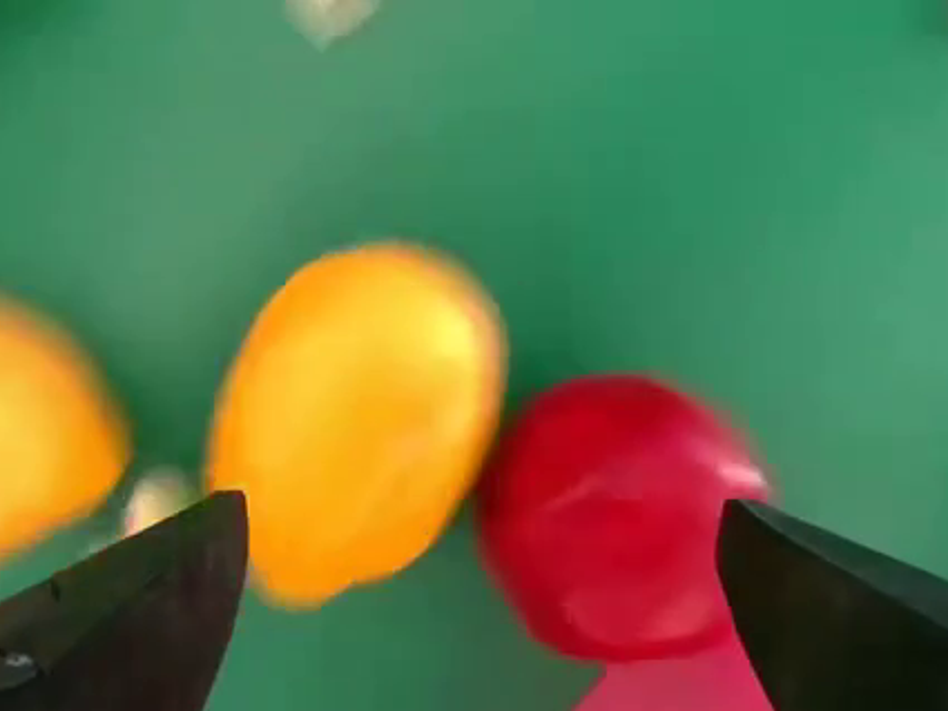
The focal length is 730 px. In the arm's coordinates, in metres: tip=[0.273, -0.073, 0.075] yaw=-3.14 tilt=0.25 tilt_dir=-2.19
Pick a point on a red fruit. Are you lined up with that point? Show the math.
Red fruit: at (618, 469)
Going straight down, the gripper lands at: (423, 475)
Gap right in the picture ~ 0.045 m
Gap up in the picture ~ -0.002 m
Picture right, in the arm's axes = (cos(yaw), sin(yaw)) = (cos(-3.14), sin(-3.14)) = (-1.000, -0.002)
Picture up, in the arm's axes = (-sin(yaw), cos(yaw)) = (0.002, -1.000)
Move = gap right * picture right + gap up * picture up = 0.045 * (-1.000, -0.002) + (-0.002) * (0.002, -1.000) = (-0.045, 0.002) m
New position = tip + move = (0.273, -0.073) + (-0.045, 0.002) = (0.228, -0.071) m
Length of the move = sqrt((-0.045)**2 + 0.002**2) = 0.045 m
Lined up (within 0.02 m)? 0.045 >= 0.02, so no
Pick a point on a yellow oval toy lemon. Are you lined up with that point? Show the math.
Yellow oval toy lemon: at (360, 402)
Going straight down, the gripper lands at: (423, 475)
Gap right in the picture ~ -0.013 m
Gap up in the picture ~ 0.015 m
Picture right, in the arm's axes = (cos(yaw), sin(yaw)) = (cos(-3.14), sin(-3.14)) = (-1.000, -0.002)
Picture up, in the arm's axes = (-sin(yaw), cos(yaw)) = (0.002, -1.000)
Move = gap right * picture right + gap up * picture up = -0.013 * (-1.000, -0.002) + 0.015 * (0.002, -1.000) = (0.013, -0.015) m
New position = tip + move = (0.273, -0.073) + (0.013, -0.015) = (0.286, -0.088) m
Length of the move = sqrt(0.013**2 + (-0.015)**2) = 0.01985 m
Lined up (within 0.02 m)? 0.01985 < 0.02, so yes
